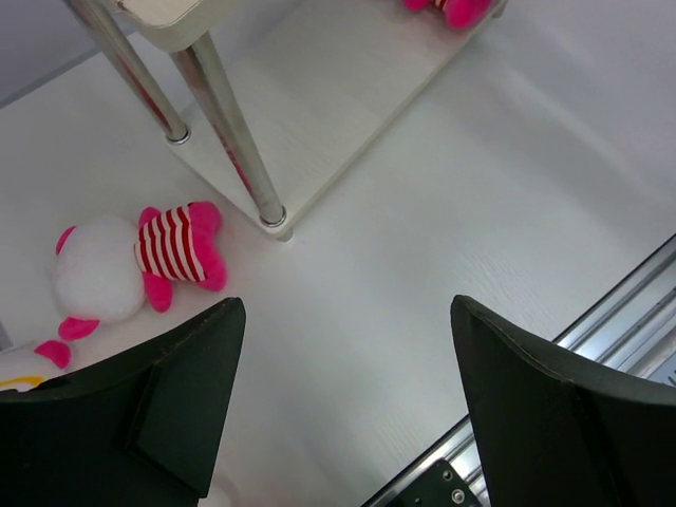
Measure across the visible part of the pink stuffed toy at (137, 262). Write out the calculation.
Actual size ≈ 17.3 cm
Edge pixels: (55, 289), (214, 238)
Apparent size = sqrt((214 - 55)^2 + (289 - 238)^2) = 167 px
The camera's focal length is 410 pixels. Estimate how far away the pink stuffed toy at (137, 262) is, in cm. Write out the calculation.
Depth = focal length * actual size / apparent size = 410 * 17.3 / 167 = 42.5 cm
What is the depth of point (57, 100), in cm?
58.1
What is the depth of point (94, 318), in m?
0.441
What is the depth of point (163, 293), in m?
0.455
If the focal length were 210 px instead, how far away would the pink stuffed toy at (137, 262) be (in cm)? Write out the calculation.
Depth = focal length * actual size / apparent size = 210 * 17.3 / 167 = 21.8 cm
